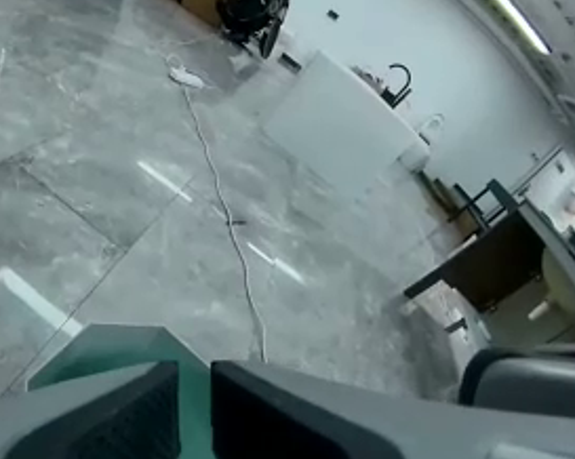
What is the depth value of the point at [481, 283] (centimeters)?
Roughly 159.9 cm.

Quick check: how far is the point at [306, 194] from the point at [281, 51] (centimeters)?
396.7 cm or so.

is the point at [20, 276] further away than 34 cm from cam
yes

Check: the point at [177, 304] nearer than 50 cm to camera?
no

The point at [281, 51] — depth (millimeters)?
The point at [281, 51] sits about 4654 mm away.

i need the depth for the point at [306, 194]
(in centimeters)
Looks like 167.0 cm.

